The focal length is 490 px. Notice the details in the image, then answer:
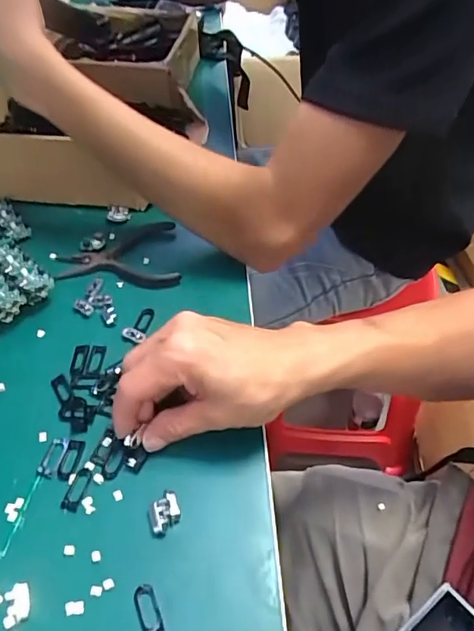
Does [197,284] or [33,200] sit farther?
[33,200]

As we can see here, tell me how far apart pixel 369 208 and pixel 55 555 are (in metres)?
0.488

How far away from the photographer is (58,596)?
28.3 cm

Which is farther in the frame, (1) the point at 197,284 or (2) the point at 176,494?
(1) the point at 197,284

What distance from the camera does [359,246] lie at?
65.6cm

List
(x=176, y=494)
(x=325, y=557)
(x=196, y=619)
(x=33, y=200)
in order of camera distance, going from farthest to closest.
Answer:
(x=33, y=200) → (x=325, y=557) → (x=176, y=494) → (x=196, y=619)

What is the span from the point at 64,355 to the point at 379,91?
320mm

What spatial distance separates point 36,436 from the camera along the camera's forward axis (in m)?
0.349

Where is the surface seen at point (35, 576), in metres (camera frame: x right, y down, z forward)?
(-0.119, 0.155, 0.288)

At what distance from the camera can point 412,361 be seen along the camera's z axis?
343 mm

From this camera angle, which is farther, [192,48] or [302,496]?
[192,48]

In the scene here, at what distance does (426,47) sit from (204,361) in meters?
0.274

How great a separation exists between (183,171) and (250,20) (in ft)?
3.469

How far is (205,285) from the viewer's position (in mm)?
452

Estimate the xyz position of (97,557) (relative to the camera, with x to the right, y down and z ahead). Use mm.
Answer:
(-85, 147, 296)

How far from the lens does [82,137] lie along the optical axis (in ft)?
1.357

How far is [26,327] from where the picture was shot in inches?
16.31

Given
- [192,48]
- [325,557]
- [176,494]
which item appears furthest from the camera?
[192,48]

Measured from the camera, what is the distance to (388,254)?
0.672 meters

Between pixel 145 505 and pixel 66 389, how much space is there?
4.50 inches

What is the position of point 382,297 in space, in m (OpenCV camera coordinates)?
(0.223, -0.027, 0.746)

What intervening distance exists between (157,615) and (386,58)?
402mm

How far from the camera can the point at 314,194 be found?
0.399 meters
